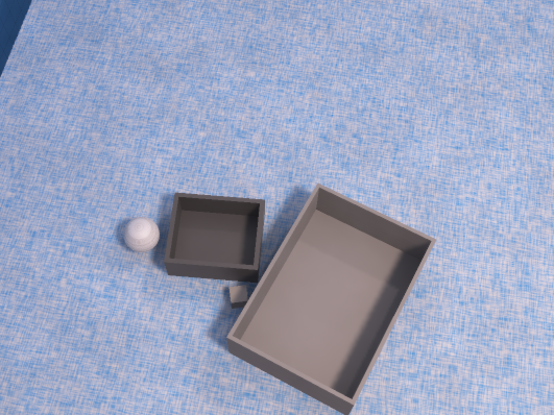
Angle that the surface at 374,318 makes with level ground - 0 deg
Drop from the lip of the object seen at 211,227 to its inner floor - 3 cm
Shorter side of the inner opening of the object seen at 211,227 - 7 cm
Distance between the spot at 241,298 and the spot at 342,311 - 11 cm
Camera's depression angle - 63 deg
